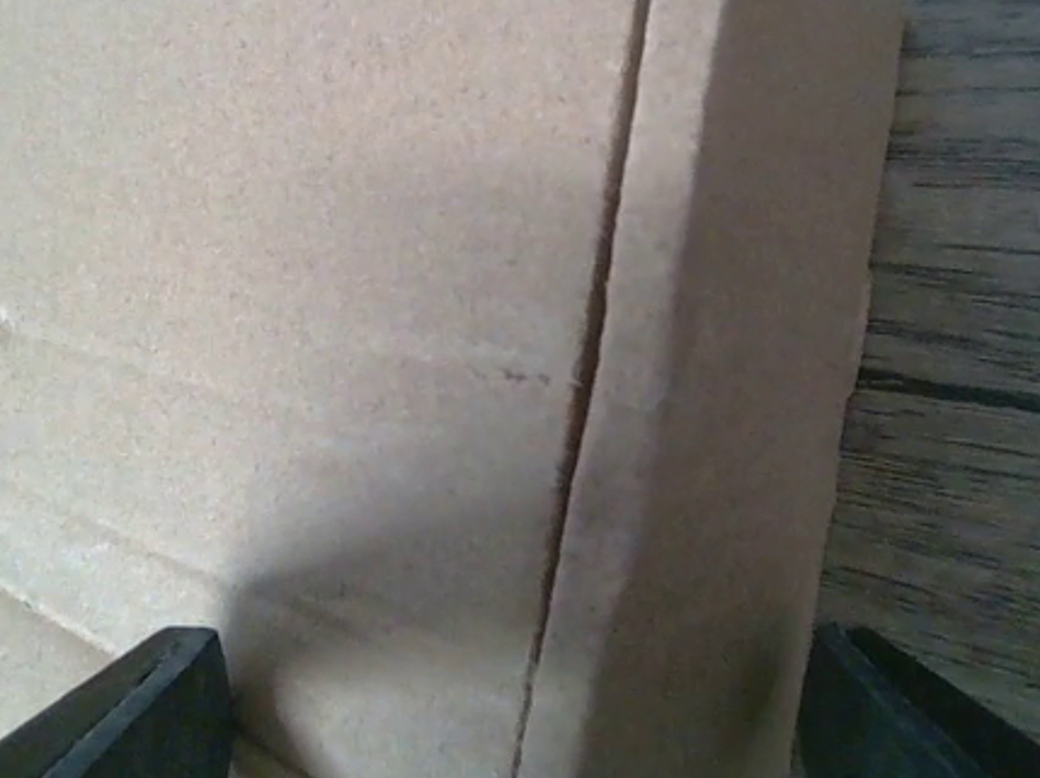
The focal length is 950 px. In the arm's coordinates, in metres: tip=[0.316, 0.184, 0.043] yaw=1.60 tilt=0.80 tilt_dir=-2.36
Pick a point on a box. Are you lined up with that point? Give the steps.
Box: pixel (343, 226)
Where the gripper would land if lowered vertically: (517, 683)
Gap right in the picture ~ -0.004 m
Gap up in the picture ~ 0.043 m
Picture right, in the arm's axes = (cos(yaw), sin(yaw)) = (cos(1.60), sin(1.60)) = (-0.029, 1.000)
Picture up, in the arm's axes = (-sin(yaw), cos(yaw)) = (-1.000, -0.029)
Move = gap right * picture right + gap up * picture up = -0.004 * (-0.029, 1.000) + 0.043 * (-1.000, -0.029) = (-0.043, -0.005) m
Goal = tip + move = (0.316, 0.184) + (-0.043, -0.005) = (0.273, 0.179) m
Length of the move = sqrt((-0.043)**2 + (-0.005)**2) = 0.043 m
Lined up (within 0.02 m)? 0.043 >= 0.02, so no
